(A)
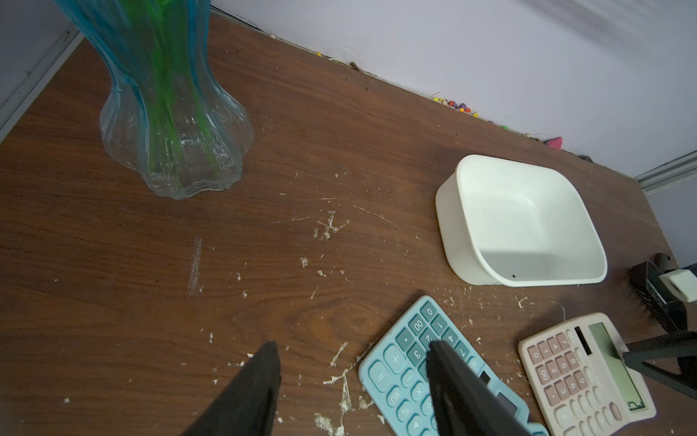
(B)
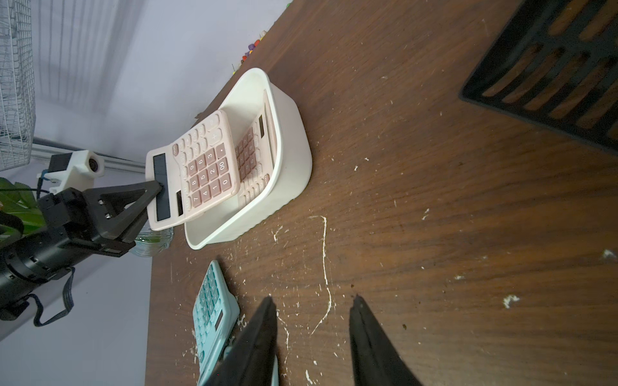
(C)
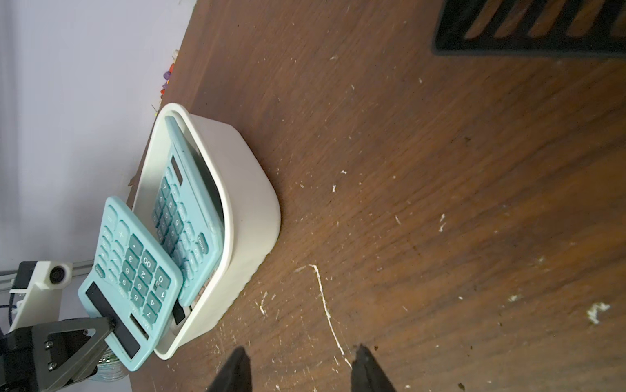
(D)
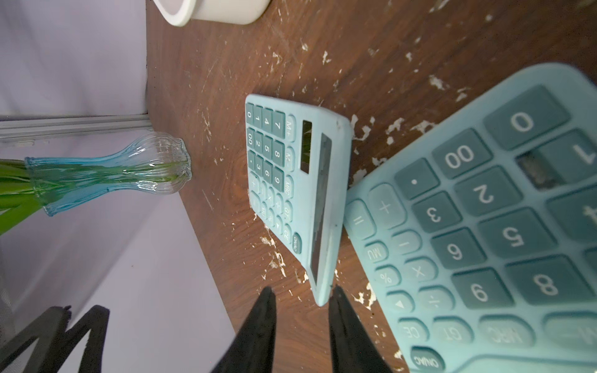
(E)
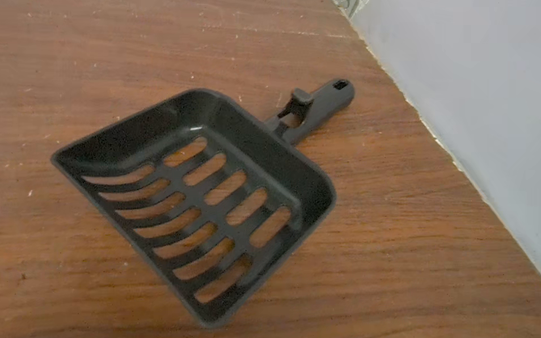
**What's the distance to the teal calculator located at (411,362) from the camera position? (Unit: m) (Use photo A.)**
About 0.248 metres.

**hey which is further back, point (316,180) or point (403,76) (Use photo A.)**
Looks like point (403,76).

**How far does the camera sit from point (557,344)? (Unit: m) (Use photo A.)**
Estimated at 0.325 metres.

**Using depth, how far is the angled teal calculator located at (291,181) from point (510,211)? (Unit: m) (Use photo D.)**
~0.118 metres

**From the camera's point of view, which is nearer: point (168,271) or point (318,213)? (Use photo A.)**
The nearer one is point (168,271).

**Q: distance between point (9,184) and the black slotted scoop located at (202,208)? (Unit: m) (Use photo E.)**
Around 0.100 metres, point to point.

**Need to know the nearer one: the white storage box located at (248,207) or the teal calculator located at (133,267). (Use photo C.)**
Looks like the white storage box.

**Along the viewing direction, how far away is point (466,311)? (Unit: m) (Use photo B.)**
Maybe 0.154 metres.

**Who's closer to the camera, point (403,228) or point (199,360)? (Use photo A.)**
Point (199,360) is closest.

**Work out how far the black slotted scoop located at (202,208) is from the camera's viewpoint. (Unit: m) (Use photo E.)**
Close to 0.197 metres.

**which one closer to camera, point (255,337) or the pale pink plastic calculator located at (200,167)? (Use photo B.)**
It looks like point (255,337) is nearer.

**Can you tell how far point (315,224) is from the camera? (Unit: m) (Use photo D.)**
It's 0.140 metres away.

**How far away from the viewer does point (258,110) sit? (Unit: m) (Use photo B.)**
0.307 metres.

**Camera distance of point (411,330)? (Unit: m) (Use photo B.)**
The depth is 0.175 metres.

